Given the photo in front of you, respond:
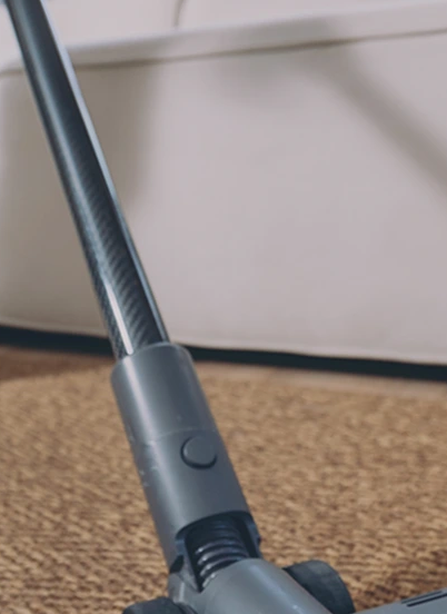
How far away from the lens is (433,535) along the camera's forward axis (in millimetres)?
577

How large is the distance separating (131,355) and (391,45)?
63 centimetres

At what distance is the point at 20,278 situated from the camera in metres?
1.25

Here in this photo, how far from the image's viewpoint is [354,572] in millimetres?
528

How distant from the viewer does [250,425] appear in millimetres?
843

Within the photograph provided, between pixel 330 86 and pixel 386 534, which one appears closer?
pixel 386 534

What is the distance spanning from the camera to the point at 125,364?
436 mm

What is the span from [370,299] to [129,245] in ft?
1.87

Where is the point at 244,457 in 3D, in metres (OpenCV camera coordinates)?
(0.02, 0.11, 0.75)

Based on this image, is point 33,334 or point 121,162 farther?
point 33,334

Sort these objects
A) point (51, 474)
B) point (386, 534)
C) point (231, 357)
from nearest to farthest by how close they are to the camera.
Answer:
point (386, 534) < point (51, 474) < point (231, 357)

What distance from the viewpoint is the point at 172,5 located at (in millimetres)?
1984

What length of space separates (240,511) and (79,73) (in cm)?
86

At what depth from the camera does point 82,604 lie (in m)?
0.50

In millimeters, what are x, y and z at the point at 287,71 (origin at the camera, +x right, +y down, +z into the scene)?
(71, -260, 1009)

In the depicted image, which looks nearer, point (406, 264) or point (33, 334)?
point (406, 264)

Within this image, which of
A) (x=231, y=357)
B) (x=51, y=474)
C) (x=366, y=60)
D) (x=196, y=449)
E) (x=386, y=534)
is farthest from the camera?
(x=231, y=357)

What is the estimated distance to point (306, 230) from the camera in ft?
3.35

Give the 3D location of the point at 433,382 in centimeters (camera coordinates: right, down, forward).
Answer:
(23, 8, 104)

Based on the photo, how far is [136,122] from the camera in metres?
1.11

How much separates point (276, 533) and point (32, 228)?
28.7 inches

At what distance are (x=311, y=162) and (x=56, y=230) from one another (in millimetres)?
368

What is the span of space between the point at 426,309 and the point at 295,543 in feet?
1.50
